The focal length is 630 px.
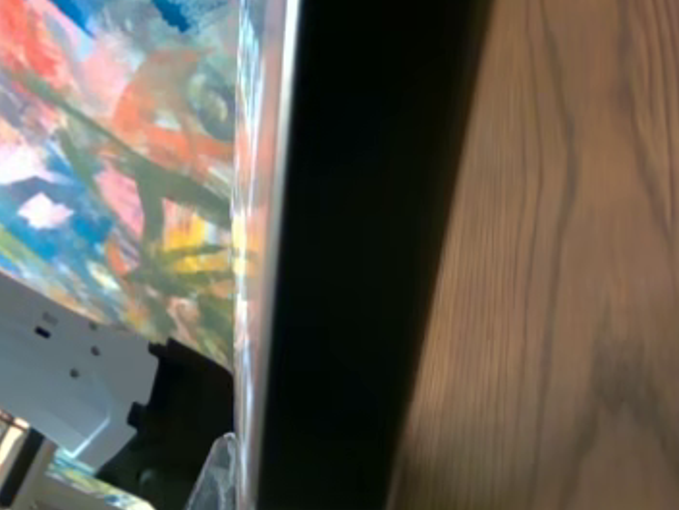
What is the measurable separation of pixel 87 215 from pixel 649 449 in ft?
3.730

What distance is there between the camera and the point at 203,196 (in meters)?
1.098

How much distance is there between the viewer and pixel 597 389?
0.325 m

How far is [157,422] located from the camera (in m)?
0.328

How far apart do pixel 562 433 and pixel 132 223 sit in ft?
3.386

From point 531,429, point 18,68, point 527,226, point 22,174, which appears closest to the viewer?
point 531,429

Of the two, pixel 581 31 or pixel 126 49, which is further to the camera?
pixel 126 49

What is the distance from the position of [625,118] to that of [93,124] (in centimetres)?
84.7

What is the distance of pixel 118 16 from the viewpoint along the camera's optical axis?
0.833m

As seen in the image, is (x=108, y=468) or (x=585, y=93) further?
(x=585, y=93)

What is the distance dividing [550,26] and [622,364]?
336 mm

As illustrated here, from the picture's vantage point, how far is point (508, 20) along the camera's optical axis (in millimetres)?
620

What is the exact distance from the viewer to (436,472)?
0.379 meters

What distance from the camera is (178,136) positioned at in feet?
3.272

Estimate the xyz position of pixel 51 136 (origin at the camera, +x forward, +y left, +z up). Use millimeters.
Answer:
(1050, 511, 211)

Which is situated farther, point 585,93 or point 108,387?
point 585,93

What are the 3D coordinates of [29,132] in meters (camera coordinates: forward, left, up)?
(1.049, 0.551, 0.219)

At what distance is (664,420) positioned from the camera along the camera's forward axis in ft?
0.950

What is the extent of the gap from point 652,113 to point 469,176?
0.155 metres

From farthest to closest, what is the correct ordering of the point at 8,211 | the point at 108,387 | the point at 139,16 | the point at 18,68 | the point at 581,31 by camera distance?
1. the point at 8,211
2. the point at 18,68
3. the point at 139,16
4. the point at 581,31
5. the point at 108,387

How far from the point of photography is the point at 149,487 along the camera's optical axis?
32.7cm

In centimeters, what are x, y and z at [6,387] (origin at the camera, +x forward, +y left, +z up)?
(29.3, 16.6, -6.6)

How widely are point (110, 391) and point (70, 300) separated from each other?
130.5 cm
